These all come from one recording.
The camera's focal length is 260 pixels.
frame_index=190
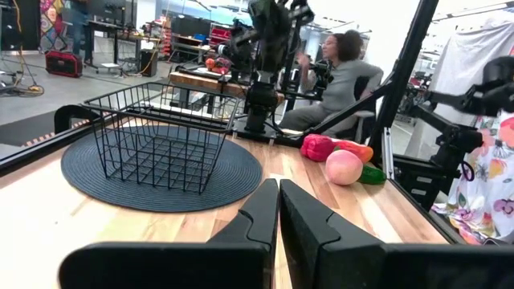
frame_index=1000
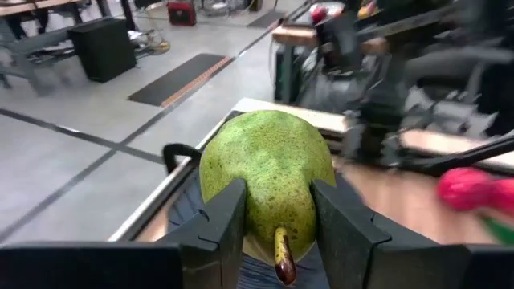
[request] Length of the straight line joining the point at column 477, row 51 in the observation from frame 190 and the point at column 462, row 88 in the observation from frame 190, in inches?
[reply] 14.2 in.
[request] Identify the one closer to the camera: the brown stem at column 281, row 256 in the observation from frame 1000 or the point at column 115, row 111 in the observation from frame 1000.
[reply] The brown stem at column 281, row 256 in the observation from frame 1000.
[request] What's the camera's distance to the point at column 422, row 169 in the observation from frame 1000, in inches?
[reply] 22.6 in.
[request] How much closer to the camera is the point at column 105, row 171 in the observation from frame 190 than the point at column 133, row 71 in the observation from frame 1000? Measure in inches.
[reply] 113.0 in.
